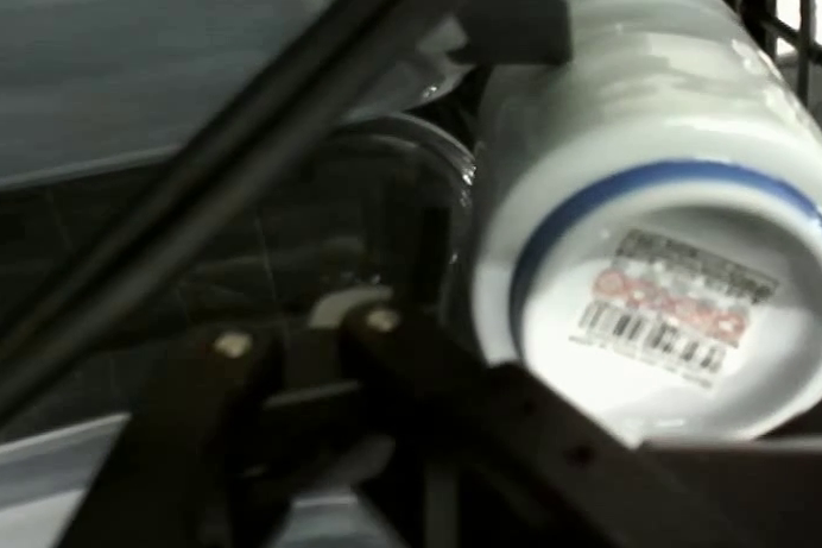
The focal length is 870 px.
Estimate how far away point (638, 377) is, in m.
0.148
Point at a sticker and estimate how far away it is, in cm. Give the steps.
Location: (676, 297)
Endpoints: (596, 279), (742, 335)
Apparent size = √((742 - 596)² + (335 - 279)²) = 156 px
Real size ≈ 2.6 cm
Distance = focal length × real size / apparent size = 870 × 2.6 / 156 = 14.5 cm
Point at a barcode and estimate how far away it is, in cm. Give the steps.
Location: (628, 327)
Endpoints: (584, 312), (721, 363)
Apparent size = √((721 - 584)² + (363 - 312)²) = 146 px
Real size ≈ 2.5 cm
Distance = focal length × real size / apparent size = 870 × 2.5 / 146 = 14.9 cm
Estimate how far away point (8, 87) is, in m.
0.144
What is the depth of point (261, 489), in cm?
11.2
